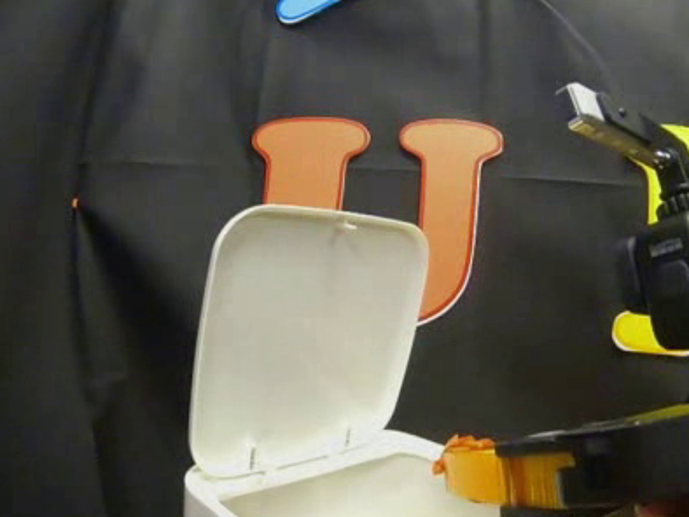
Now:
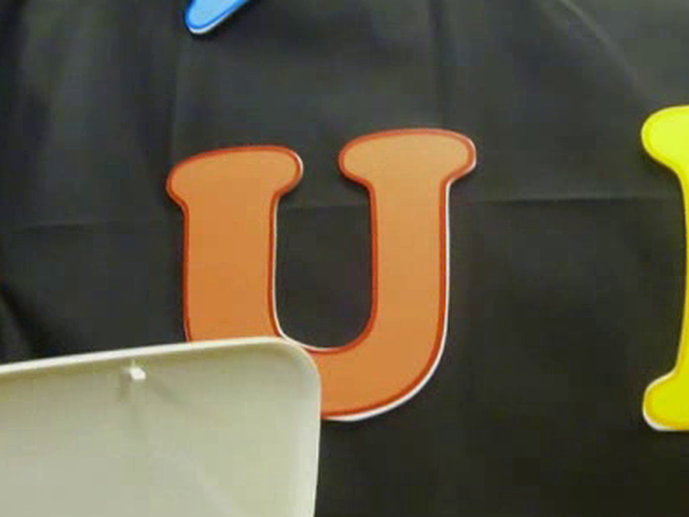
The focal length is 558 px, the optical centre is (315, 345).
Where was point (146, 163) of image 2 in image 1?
[232, 120]
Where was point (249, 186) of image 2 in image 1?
[324, 147]
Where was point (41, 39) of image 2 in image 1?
[137, 5]
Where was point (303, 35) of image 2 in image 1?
[376, 37]
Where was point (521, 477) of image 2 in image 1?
[518, 382]
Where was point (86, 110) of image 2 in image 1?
[181, 72]
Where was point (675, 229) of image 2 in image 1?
[641, 211]
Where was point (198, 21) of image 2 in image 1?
[288, 13]
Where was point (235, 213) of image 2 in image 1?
[310, 167]
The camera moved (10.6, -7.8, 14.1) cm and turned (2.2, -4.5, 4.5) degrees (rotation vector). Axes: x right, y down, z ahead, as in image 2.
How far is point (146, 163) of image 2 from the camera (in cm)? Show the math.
Match in image 1: (232, 120)
Lens distortion: too large to triangulate
Depth ≈ 55.3 cm
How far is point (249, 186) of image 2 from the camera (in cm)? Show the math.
Match in image 1: (324, 147)
Lens distortion: too large to triangulate
Depth ≈ 50.9 cm
